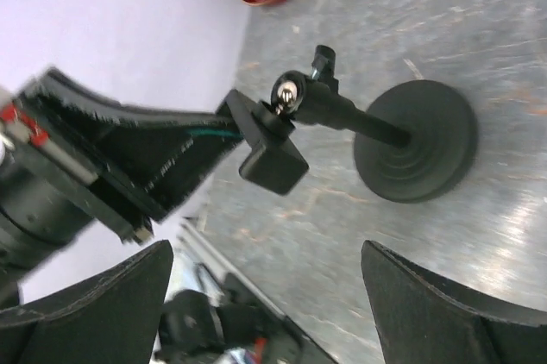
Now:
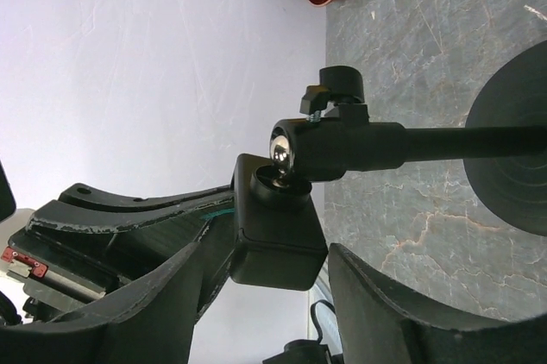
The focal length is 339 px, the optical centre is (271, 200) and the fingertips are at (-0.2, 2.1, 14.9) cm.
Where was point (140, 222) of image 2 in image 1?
[139, 121]
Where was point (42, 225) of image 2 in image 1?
[48, 96]
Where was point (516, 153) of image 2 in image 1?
[393, 144]
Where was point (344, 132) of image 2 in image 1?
[331, 91]
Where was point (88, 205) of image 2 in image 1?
[79, 94]
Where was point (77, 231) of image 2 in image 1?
[81, 111]
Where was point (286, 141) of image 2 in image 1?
[294, 86]
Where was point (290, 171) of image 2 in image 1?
[294, 108]
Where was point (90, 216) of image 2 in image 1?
[89, 102]
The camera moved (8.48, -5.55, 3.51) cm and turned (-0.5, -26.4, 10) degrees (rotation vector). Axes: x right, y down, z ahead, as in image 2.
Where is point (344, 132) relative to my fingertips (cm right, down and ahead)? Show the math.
In image 1: (331, 91)
Lens distortion: small
With the camera's turn undone = (331, 91) rotated by (0.5, 26.4, -10) degrees = (493, 39)
Shift in x = 493 − 344 = 149 px
Pixels from centre = 493 − 271 = 222 px
Depth = (focal length × move right − pixels from centre × move ahead) ÷ shift = (339 × 8.48 − 222 × 3.51) ÷ 149 = (2874.72 − 779.22) ÷ 149 = 2095.5 ÷ 149 = 14.1 cm
Right of the camera = (x − centre x) × depth ÷ focal length = (344 − 271) × 14.1 ÷ 339 = 3.0 cm
Down from the camera = (y − centre y) × depth ÷ focal length = (132 − 200) × 14.1 ÷ 339 = -2.8 cm
Offset = (right, down, depth) − fingertips = (3.0, -2.8, 14.1) − (-0.2, 2.1, 14.9) = (3.2, -4.9, -0.8) cm
Between the fingers? no
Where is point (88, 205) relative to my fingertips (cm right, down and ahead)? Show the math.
In image 1: (79, 94)
Lens distortion: small
With the camera's turn undone = (79, 94) rotated by (0.5, 26.4, -10) degrees = (239, 123)
Shift in x = 239 − 88 = 151 px
Pixels from centre = 239 − 271 = -32 px
Depth = (focal length × move right − pixels from centre × move ahead) ÷ shift = (339 × 8.48 − (-32) × 3.51) ÷ 151 = (2874.72 − (-112.32)) ÷ 151 = 2987.04 ÷ 151 = 19.8 cm
Right of the camera = (x − centre x) × depth ÷ focal length = (88 − 271) × 19.8 ÷ 339 = -10.7 cm
Down from the camera = (y − centre y) × depth ÷ focal length = (205 − 200) × 19.8 ÷ 339 = 0.3 cm
Offset = (right, down, depth) − fingertips = (-10.7, 0.3, 19.8) − (-0.2, 2.1, 14.9) = (-10.5, -1.8, 4.9) cm
Between the fingers? no
